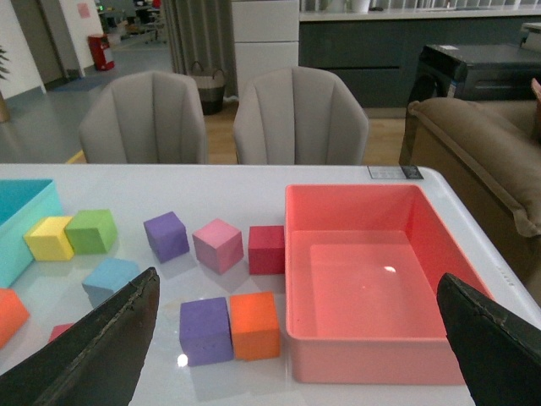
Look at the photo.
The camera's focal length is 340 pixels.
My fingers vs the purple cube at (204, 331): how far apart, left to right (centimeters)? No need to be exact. 9 cm left
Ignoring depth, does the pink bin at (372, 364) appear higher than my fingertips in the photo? No
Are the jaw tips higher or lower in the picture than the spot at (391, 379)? Higher
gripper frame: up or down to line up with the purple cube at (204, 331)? Down
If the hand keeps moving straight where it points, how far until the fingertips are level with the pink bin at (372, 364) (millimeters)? 168 mm
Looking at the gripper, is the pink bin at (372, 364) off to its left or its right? Right
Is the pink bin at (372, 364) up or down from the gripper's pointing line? Down
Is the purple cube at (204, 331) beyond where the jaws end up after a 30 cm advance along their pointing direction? No
